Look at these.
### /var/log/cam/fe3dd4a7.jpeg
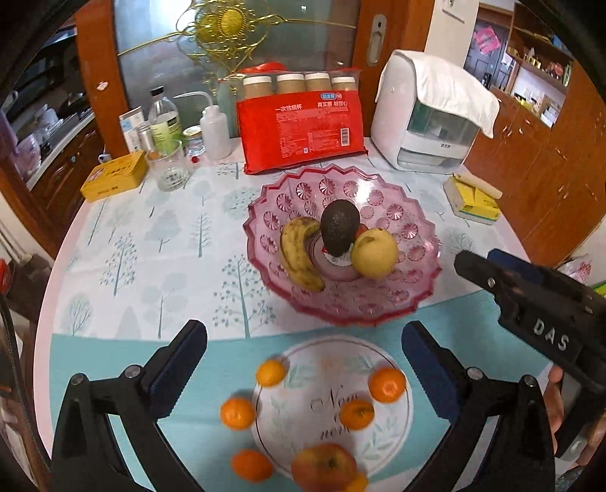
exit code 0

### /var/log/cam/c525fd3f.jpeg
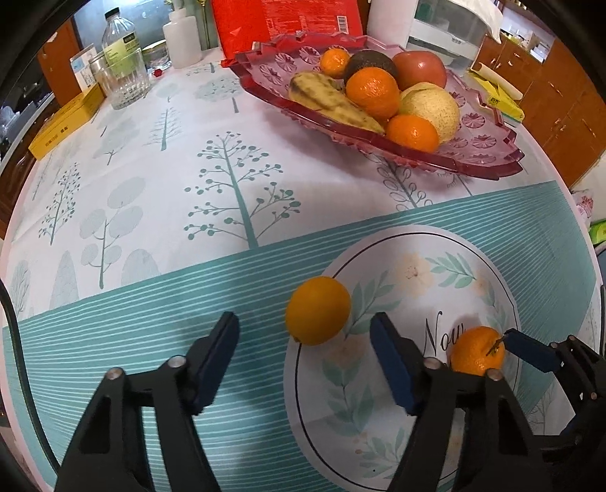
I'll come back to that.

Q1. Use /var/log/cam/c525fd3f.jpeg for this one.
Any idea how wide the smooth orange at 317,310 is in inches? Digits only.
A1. 1.4

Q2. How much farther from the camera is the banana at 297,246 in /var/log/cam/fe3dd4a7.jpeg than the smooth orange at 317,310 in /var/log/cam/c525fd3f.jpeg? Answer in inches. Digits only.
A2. 7.3

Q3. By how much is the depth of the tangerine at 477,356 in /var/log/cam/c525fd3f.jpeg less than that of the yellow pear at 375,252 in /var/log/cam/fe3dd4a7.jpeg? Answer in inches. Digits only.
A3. 7.7

